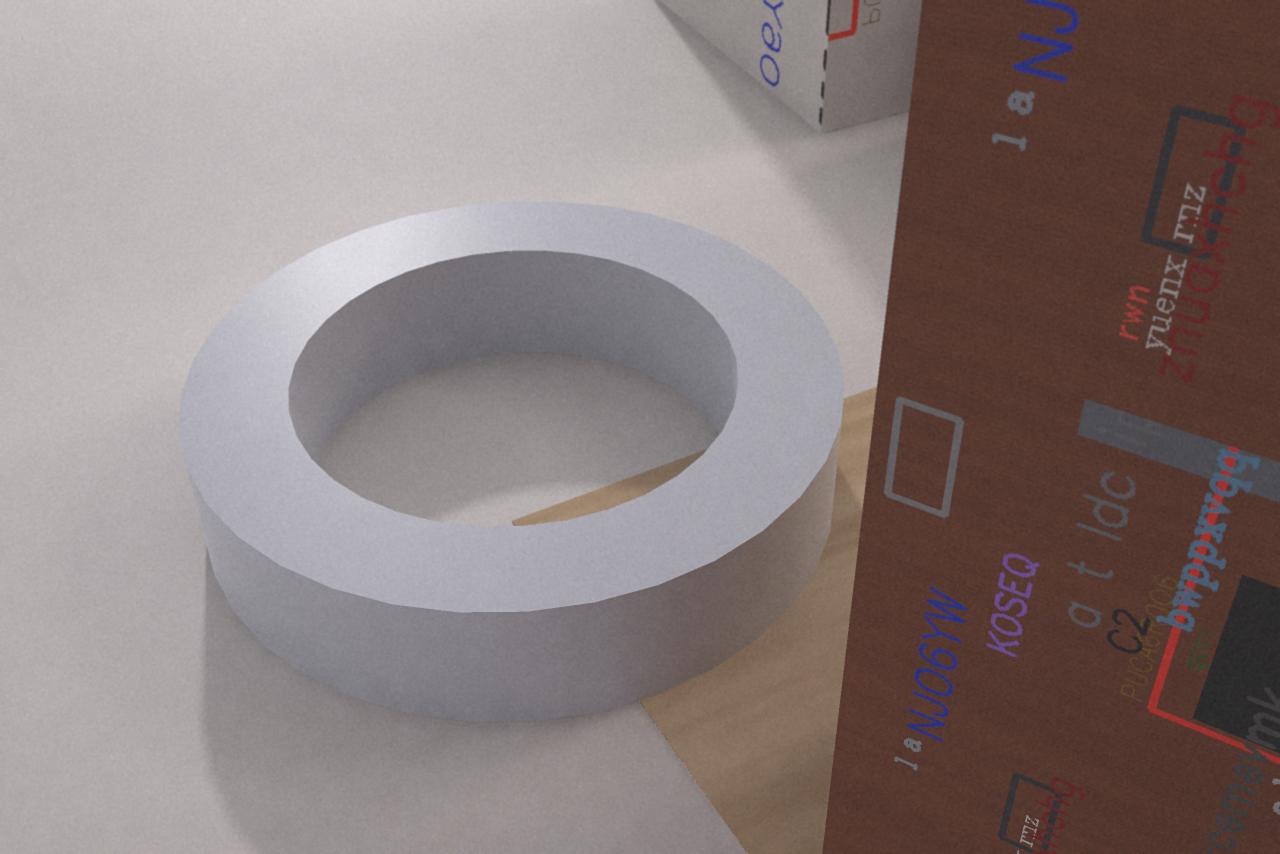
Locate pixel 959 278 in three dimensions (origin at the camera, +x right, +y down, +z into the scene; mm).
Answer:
(27, -13, 129)

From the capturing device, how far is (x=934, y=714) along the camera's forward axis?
0.16 m

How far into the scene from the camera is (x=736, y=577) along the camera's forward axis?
0.757 ft

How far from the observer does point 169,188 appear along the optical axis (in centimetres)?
35.4

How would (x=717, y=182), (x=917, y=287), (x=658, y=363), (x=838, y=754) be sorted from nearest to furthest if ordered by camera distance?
(x=917, y=287) < (x=838, y=754) < (x=658, y=363) < (x=717, y=182)

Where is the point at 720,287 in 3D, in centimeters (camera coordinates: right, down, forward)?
(1.5, -2.5, 27.9)

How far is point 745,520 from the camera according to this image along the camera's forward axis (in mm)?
231

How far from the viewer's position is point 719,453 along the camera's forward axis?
0.24m

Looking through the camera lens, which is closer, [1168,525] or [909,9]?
[1168,525]

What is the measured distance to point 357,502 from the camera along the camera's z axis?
234mm

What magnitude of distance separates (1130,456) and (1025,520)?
13 mm

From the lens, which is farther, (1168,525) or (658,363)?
(658,363)

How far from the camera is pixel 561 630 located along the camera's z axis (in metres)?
0.22

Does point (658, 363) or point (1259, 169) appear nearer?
point (1259, 169)

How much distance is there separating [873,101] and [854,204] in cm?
3.9

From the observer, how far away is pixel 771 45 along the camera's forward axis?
0.38m

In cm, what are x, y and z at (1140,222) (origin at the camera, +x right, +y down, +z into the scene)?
(3.9, -1.6, 11.7)

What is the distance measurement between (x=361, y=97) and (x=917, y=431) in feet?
0.91

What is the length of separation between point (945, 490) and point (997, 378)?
0.048 feet

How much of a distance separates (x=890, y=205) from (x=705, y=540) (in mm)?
144

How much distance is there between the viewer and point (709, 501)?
0.23 m

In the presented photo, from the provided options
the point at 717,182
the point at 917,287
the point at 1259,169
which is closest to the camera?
the point at 1259,169

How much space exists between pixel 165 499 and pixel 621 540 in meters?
0.09
